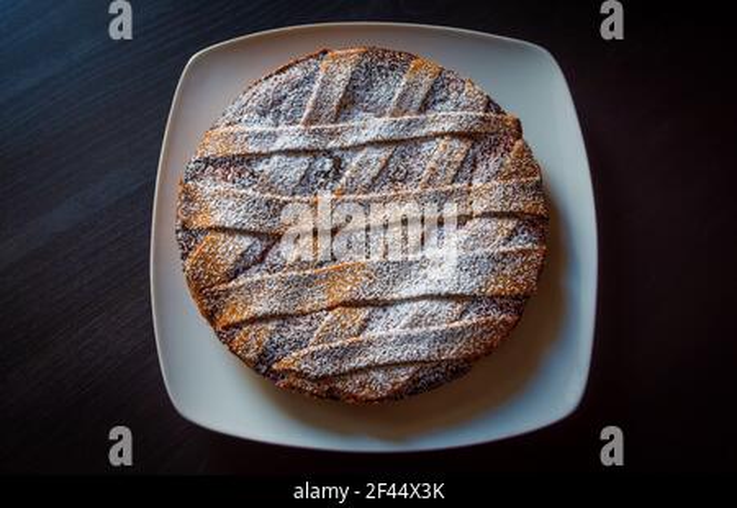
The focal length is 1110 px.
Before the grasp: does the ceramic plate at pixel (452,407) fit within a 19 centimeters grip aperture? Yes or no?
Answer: No.
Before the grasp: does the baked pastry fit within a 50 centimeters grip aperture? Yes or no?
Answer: Yes.
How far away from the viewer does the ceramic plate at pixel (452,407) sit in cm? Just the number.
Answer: 74.8
